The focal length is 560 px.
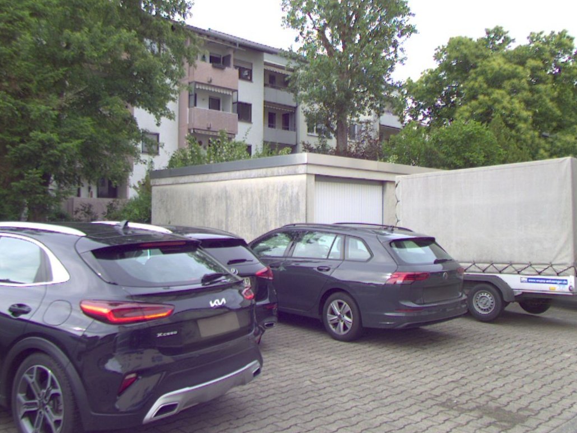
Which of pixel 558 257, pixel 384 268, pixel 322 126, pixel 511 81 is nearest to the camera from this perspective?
pixel 384 268

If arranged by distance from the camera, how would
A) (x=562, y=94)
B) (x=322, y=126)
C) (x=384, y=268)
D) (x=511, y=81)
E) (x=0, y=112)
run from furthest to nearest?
(x=562, y=94), (x=322, y=126), (x=511, y=81), (x=0, y=112), (x=384, y=268)

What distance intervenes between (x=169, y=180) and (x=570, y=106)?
99.9 ft

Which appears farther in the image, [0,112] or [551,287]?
[0,112]

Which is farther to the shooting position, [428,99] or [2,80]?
[428,99]

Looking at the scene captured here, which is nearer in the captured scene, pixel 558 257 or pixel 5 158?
pixel 558 257

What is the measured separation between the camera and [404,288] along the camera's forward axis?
6873 millimetres

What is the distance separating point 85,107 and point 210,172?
6.69 metres

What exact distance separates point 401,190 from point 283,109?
3281 centimetres

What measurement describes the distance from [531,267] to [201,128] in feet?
85.7

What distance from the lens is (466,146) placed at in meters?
26.7

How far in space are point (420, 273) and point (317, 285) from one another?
141 cm

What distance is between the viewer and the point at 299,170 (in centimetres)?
1104

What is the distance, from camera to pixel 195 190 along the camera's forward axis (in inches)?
532

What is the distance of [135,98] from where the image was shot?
59.8 feet

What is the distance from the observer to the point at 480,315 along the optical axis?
9188mm

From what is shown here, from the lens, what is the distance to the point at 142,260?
4.24 m

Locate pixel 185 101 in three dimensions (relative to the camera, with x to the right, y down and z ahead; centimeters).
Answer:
(-615, -656, 3271)

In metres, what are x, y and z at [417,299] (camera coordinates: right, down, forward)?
(1.55, 0.97, 6.94)

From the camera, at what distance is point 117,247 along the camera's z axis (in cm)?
383

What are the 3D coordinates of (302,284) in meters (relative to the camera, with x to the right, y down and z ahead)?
(0.19, 0.92, 7.87)

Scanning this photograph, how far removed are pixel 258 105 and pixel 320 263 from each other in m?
31.4

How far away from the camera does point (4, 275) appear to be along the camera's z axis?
174 inches
